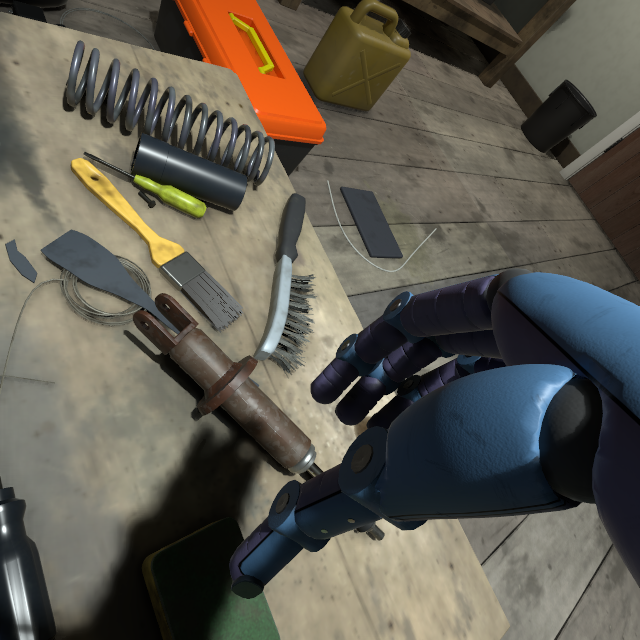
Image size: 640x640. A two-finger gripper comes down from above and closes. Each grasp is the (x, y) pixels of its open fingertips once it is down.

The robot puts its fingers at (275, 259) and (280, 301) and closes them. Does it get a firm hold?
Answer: No

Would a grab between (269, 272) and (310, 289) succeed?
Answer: Yes

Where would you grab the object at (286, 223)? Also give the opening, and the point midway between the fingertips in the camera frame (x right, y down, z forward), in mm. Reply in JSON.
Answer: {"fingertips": [[266, 265], [293, 278]], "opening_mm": 36, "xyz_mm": [-46, -56, 511]}

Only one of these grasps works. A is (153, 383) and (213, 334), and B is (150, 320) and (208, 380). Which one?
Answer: A

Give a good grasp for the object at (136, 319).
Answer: [[171, 395], [216, 341]]

